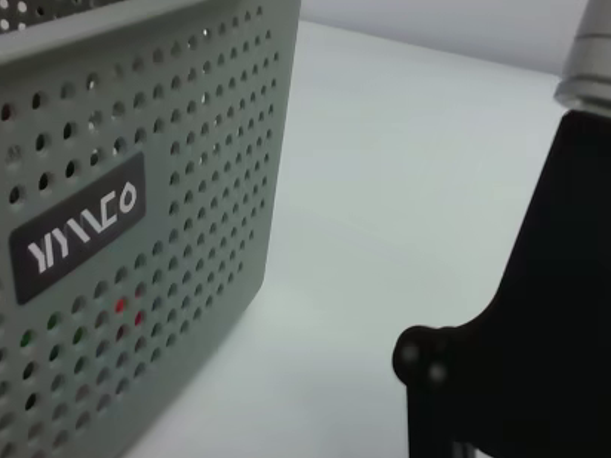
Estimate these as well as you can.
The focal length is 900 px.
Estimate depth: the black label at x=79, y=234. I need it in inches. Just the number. 9.4
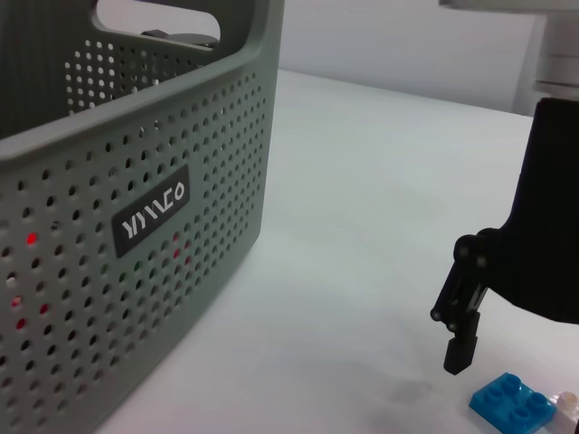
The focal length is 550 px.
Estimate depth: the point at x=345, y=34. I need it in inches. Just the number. 32.0
